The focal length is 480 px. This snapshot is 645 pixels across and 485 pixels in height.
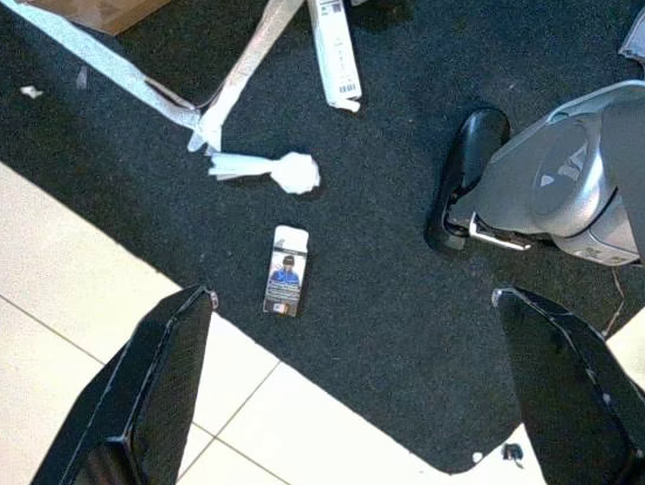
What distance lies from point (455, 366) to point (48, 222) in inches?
24.38

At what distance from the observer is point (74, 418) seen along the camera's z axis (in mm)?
72

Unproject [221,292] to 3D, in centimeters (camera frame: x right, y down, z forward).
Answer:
(-14.4, 7.1, 67.4)

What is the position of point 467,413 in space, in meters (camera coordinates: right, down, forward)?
(0.222, 0.261, 0.715)

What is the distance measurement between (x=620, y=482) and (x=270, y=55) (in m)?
0.592

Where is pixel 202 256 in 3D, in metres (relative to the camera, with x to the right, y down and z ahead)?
(-0.168, 0.019, 0.660)

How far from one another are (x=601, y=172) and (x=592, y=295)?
0.496m

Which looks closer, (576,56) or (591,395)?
(591,395)

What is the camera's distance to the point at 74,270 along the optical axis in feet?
2.215

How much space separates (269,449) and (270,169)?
0.445 metres

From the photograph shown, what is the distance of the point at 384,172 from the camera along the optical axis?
2.044ft

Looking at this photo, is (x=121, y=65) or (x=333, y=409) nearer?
(x=121, y=65)

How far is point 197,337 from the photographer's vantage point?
0.100 metres

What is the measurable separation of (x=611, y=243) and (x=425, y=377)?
1.635ft

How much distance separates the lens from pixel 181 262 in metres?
0.663

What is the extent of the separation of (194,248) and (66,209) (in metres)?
0.184

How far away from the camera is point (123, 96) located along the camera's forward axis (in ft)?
1.975

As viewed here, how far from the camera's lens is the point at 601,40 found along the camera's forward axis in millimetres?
575

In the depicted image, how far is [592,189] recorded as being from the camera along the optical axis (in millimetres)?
244

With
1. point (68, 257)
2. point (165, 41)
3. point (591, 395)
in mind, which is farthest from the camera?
point (68, 257)

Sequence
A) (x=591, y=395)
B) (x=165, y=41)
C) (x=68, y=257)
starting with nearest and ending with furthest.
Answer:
(x=591, y=395) < (x=165, y=41) < (x=68, y=257)

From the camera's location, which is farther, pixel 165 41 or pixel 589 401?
pixel 165 41

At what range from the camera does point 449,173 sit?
60.2cm
